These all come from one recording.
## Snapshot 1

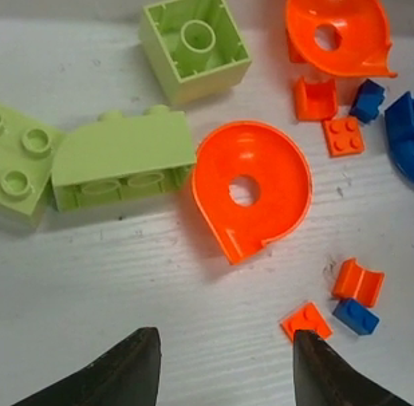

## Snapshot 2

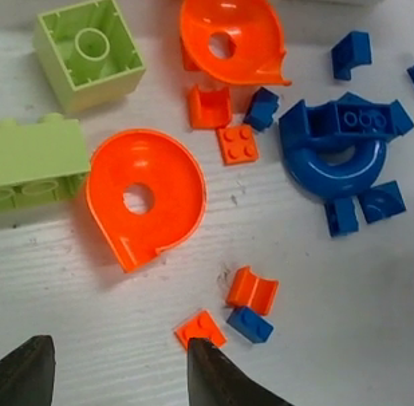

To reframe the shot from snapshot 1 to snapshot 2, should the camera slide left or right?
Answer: Right.
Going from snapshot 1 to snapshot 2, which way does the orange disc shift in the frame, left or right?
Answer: Left.
